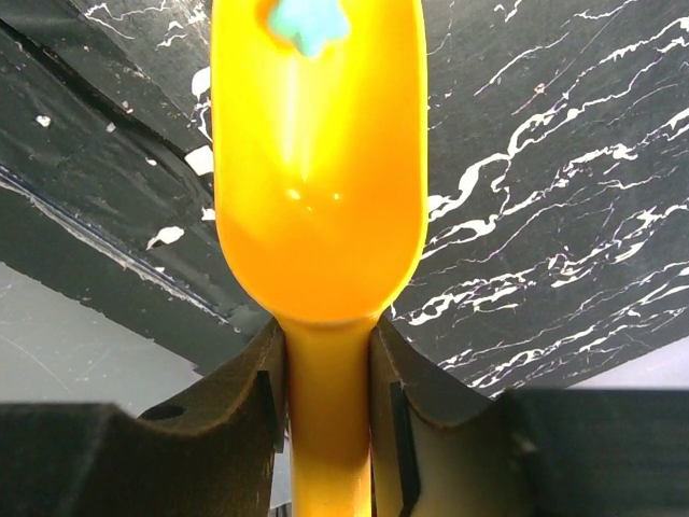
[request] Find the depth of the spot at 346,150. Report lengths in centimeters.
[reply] 14.5 cm.
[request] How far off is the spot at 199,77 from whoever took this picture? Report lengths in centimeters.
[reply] Estimated at 22.2 cm.
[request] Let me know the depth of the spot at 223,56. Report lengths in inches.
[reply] Looks like 4.9 in.
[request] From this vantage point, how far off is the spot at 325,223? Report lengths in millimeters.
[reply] About 146 mm.
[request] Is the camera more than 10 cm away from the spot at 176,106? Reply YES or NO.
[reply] YES
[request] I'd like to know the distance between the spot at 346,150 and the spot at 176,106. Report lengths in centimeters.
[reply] About 13.0 cm.
